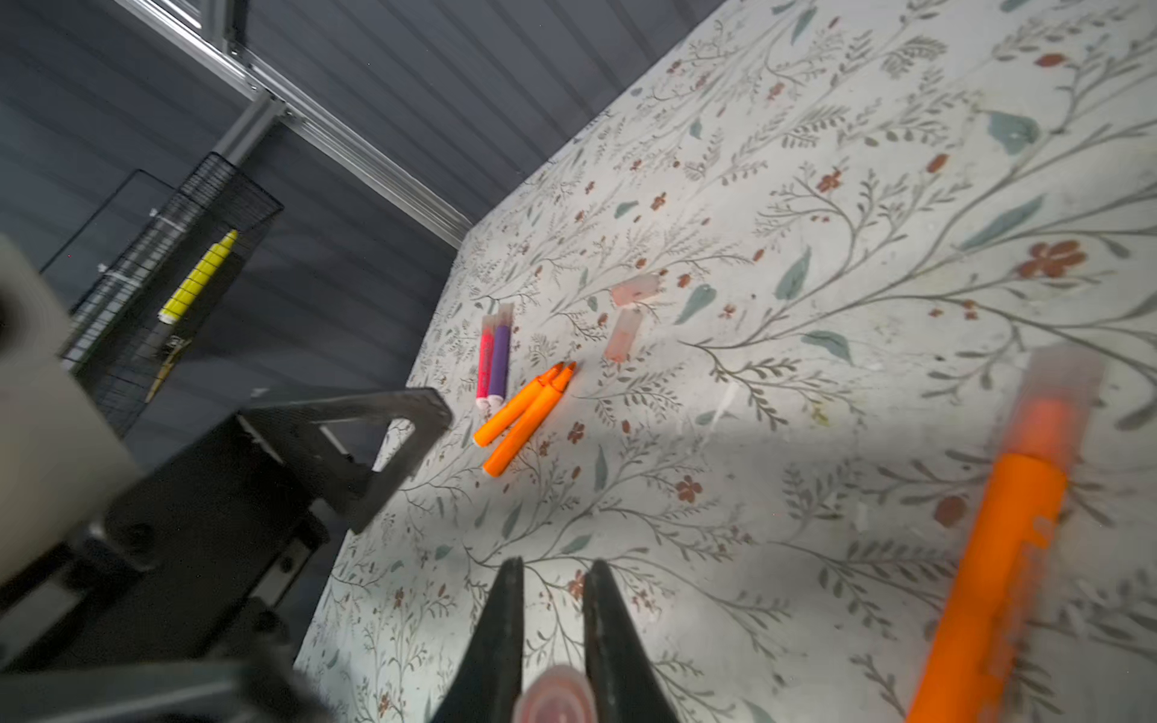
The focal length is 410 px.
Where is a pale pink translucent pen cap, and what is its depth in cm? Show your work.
Position in the image: (556, 699)
Endpoints: (523, 694), (593, 694)
Apparent size = 593 - 523 = 70 px
Actual size ≈ 1.0 cm
Depth = focal length × actual size / apparent size = 410 × 1.0 / 70 = 5.9 cm
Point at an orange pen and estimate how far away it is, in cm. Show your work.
Position in the image: (548, 397)
Endpoints: (489, 473), (574, 363)
Apparent size = √((574 - 489)² + (473 - 363)²) = 139 px
Actual size ≈ 11.6 cm
Depth = focal length × actual size / apparent size = 410 × 11.6 / 139 = 34.2 cm
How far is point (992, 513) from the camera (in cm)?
12.4
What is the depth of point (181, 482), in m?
0.132
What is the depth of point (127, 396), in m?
0.503
